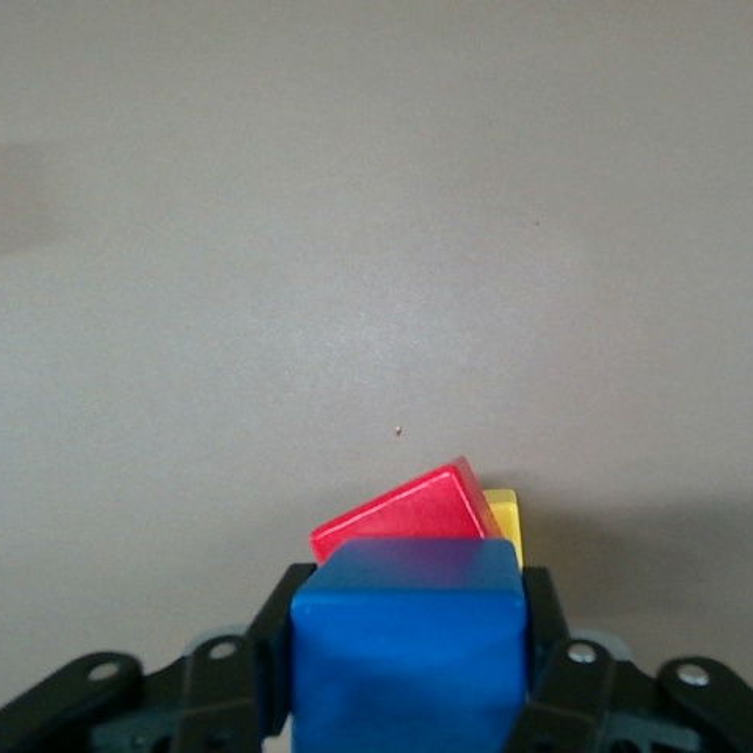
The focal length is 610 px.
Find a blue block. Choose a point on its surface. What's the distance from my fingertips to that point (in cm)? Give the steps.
Where the fingertips would meet: at (423, 600), depth: about 16.4 cm
Blue block: at (408, 634), depth: about 12.0 cm
Forward = object depth - fingertip depth = 12.0 - 16.4 = -4.4 cm
Right of the fingertips: about 0.0 cm
Down from the fingertips: about -0.9 cm
Straight-line distance = sqrt(forward^2 + right^2 + down^2) = sqrt((-4.4)^2 + 0.0^2 + (-0.9)^2) = 4.5 cm
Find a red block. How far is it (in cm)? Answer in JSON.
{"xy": [403, 512], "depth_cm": 18.2}
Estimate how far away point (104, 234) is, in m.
0.29
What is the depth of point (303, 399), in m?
0.28
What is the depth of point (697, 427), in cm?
27.2
